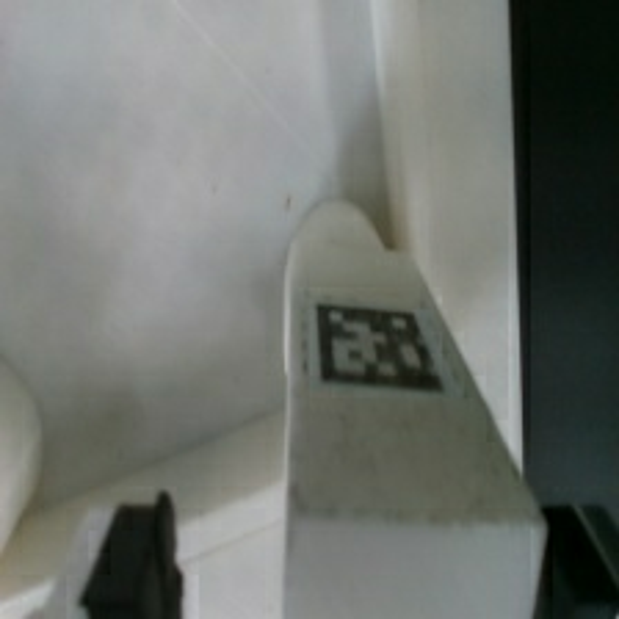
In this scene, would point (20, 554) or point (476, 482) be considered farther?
point (20, 554)

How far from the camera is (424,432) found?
0.212 feet

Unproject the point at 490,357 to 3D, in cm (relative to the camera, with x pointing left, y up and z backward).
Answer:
(-4.8, -0.8, -11.9)

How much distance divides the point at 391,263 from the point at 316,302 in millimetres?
25

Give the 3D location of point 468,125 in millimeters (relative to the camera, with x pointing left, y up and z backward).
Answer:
(-38, 25, -107)

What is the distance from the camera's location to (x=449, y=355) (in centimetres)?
8.0

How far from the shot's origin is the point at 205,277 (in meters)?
0.14

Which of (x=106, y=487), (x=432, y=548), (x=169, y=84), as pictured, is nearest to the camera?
(x=432, y=548)

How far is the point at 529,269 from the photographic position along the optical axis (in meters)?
0.15

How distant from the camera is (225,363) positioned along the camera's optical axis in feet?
0.47

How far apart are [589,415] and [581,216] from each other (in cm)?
4.3

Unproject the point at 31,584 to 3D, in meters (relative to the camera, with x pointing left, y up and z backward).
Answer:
(0.084, -0.047, -0.129)

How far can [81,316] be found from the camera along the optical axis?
0.14 meters

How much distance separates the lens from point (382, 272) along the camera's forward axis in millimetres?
104

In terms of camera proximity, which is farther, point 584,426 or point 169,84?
point 584,426

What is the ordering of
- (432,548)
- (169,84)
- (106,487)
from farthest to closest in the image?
(106,487), (169,84), (432,548)

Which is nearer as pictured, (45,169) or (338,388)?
(338,388)

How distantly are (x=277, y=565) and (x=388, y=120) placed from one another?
80 mm

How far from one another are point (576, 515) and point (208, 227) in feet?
0.34

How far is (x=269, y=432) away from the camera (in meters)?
0.14

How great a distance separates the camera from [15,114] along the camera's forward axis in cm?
12.5

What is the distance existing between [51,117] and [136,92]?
2.5 centimetres

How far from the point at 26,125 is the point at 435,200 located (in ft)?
0.38
